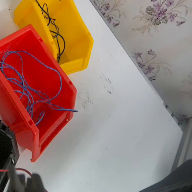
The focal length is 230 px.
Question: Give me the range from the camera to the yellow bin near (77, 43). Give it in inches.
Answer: Approx. 20.5 inches.

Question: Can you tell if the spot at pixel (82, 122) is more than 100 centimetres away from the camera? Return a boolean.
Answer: False

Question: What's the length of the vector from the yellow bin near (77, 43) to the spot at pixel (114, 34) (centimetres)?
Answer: Approx. 33.8 centimetres.

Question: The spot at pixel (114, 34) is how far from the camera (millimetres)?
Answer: Approx. 831 millimetres.

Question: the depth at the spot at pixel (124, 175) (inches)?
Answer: Approx. 22.3 inches.

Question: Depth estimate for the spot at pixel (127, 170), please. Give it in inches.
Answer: Approx. 22.8 inches.

